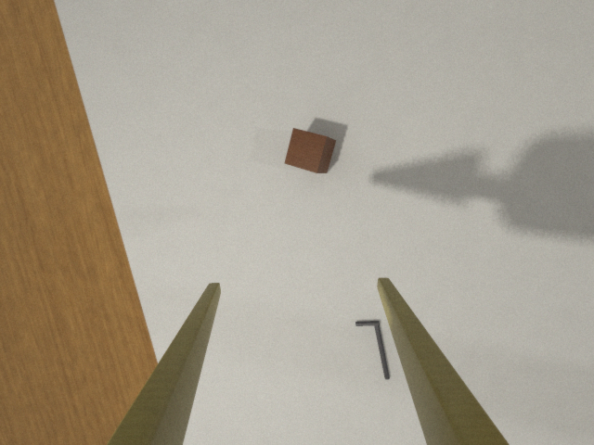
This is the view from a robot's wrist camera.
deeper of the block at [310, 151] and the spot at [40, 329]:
The spot at [40, 329]
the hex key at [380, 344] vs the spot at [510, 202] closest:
The spot at [510, 202]
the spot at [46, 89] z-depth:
144.4 cm
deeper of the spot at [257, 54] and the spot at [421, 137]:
The spot at [257, 54]
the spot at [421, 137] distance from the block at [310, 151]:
10.4 cm
